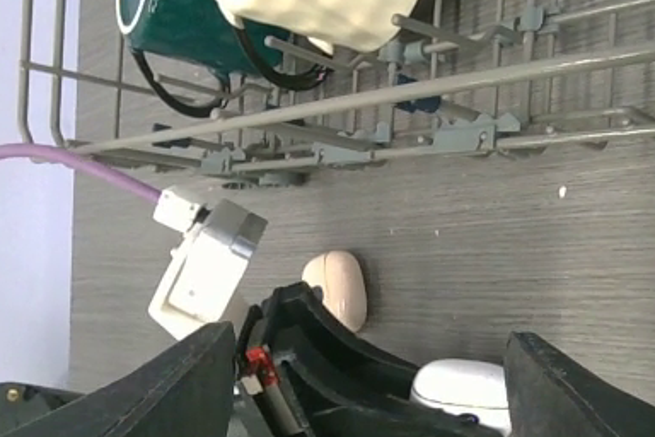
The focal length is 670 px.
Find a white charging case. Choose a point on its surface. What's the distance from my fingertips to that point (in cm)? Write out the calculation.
Where the fingertips would meet: pixel (367, 351), depth ≈ 14.9 cm
White charging case: pixel (454, 386), depth ≈ 31.9 cm
Ahead = object depth − fingertip depth = 31.9 − 14.9 = 17.0 cm
Right of the fingertips ≈ 3.9 cm
Down from the fingertips ≈ 3.7 cm
Straight-line distance = √(ahead² + right² + down²) = √(17.0² + 3.9² + 3.7²) = 17.8 cm
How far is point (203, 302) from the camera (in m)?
0.276
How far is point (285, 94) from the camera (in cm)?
47.8
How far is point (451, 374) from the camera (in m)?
0.323
